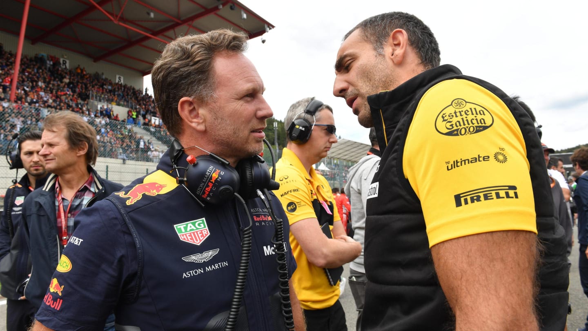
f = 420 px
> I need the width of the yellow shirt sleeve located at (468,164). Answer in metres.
0.20 metres
